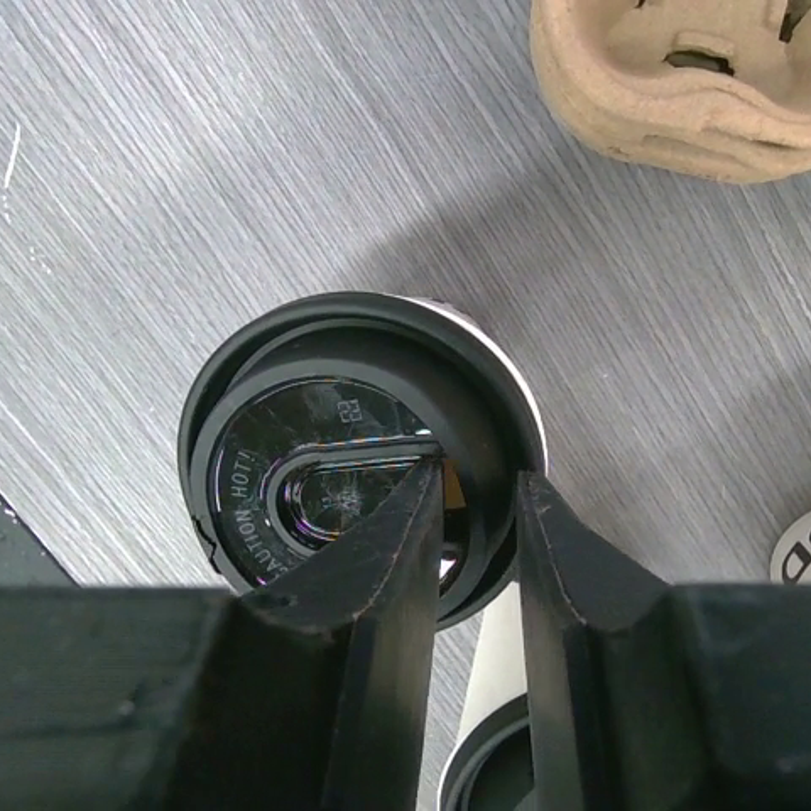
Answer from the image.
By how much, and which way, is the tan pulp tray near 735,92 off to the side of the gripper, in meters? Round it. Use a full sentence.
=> The arm's lateral step to align the jaws with the tan pulp tray near 735,92 is 0.07 meters to the right.
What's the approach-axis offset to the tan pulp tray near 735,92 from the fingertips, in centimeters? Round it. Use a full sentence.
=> The gripper's remaining advance to be level with the tan pulp tray near 735,92 is 9 centimeters.
